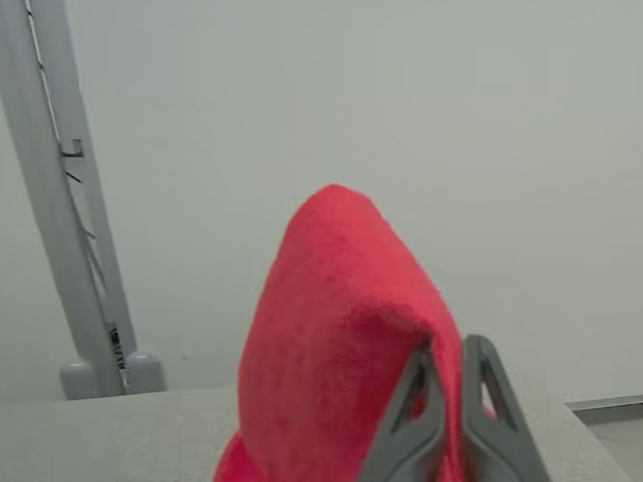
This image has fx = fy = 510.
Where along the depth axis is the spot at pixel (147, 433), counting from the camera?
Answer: 38.0 cm.
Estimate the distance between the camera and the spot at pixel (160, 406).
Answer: 41.4 cm.
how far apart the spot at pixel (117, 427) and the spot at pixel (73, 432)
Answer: 2.8 cm.
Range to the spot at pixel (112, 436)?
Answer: 37.9 cm.
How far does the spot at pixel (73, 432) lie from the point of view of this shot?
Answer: 39.0 cm.
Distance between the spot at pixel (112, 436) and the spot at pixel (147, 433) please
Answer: 2.2 cm.
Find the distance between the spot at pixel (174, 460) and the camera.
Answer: 34.4 cm.
